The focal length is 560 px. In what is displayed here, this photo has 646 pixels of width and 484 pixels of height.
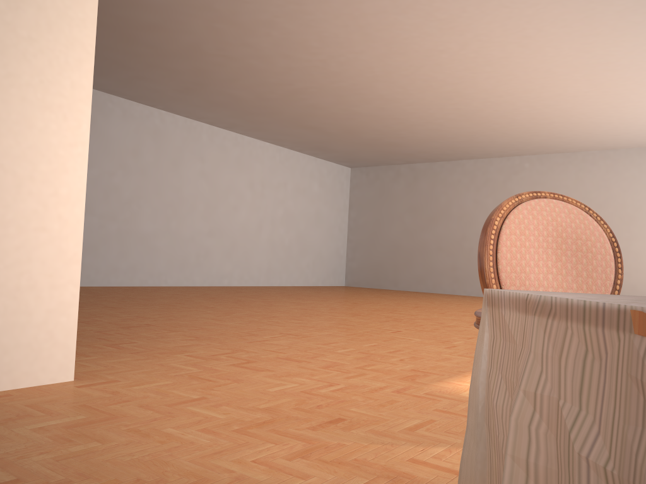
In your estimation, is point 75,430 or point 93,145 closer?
point 75,430

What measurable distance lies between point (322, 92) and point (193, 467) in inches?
381

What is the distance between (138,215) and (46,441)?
1074 cm

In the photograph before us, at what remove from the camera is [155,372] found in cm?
335

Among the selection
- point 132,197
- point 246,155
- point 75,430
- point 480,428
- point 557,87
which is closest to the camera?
point 480,428

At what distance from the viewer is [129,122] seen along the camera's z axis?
39.4 feet

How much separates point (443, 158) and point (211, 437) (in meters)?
15.2

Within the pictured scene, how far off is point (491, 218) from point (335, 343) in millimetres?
3722

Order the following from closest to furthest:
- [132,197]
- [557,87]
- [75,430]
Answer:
[75,430]
[557,87]
[132,197]

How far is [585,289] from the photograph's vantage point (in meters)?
1.42

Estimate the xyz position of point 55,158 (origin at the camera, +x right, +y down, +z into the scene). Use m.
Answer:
(-1.40, -0.47, 2.92)

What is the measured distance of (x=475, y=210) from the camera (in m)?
16.3

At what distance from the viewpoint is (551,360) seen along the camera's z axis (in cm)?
69

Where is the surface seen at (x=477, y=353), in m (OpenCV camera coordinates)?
(0.25, 0.17, 0.89)

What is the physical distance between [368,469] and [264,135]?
529 inches

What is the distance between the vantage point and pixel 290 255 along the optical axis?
16.5 metres

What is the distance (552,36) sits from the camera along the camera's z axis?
7691 mm

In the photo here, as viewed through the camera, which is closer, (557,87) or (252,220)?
(557,87)

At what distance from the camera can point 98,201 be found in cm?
1149

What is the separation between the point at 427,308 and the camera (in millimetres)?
10113

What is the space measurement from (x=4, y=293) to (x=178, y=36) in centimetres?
664

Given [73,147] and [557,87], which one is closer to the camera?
[73,147]

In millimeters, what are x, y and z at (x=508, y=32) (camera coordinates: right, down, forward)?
(2540, -2961, 7648)
